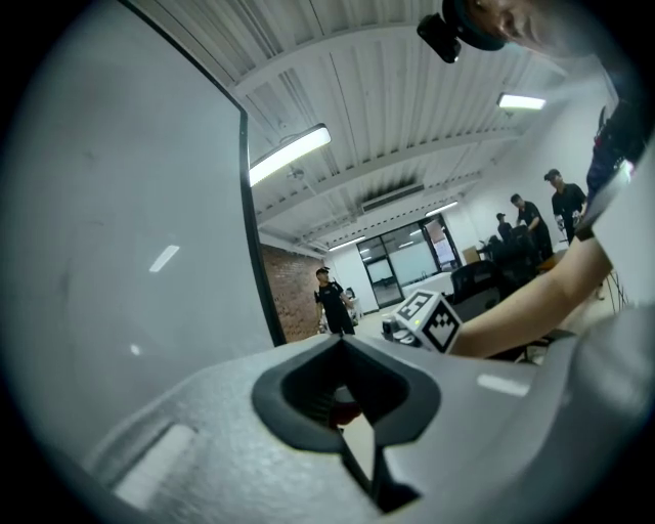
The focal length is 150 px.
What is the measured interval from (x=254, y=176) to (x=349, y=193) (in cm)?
206.6

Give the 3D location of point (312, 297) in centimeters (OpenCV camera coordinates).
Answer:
(-61.0, 88.1, 380.0)

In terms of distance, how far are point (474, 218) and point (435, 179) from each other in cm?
242.2

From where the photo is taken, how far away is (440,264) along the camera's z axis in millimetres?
4681

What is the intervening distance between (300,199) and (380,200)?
5.427 feet

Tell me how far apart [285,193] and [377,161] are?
5.002 ft

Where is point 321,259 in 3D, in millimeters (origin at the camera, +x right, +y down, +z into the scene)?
(-500, -91, 5090)

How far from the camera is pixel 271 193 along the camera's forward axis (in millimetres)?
2197

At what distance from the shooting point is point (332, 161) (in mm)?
1942

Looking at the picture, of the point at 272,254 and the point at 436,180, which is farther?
the point at 436,180

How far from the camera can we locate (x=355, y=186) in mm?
2774

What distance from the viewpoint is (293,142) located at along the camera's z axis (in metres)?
1.055

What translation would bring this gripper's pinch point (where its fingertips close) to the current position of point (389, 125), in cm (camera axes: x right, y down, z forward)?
(65.3, -179.0, 142.1)

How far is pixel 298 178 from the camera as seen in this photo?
1566mm

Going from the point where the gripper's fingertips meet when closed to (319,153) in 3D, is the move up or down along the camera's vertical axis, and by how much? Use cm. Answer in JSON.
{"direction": "up", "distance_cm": 144.4}

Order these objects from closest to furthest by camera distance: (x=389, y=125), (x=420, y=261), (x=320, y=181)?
(x=389, y=125) < (x=320, y=181) < (x=420, y=261)

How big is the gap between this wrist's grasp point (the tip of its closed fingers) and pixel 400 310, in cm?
13.7

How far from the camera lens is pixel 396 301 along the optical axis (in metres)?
4.954

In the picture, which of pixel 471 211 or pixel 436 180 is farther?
pixel 471 211

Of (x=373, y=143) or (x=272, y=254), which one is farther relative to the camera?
(x=272, y=254)

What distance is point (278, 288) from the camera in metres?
2.625

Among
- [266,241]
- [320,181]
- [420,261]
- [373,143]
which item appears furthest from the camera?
[420,261]

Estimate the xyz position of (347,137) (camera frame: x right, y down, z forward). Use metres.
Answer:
(0.127, -1.537, 1.609)

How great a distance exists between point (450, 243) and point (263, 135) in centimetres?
566.4

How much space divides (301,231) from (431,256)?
13.710ft

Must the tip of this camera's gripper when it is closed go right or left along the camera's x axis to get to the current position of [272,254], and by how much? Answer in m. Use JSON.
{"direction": "left", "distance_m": 1.215}

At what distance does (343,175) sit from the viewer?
2.191 meters
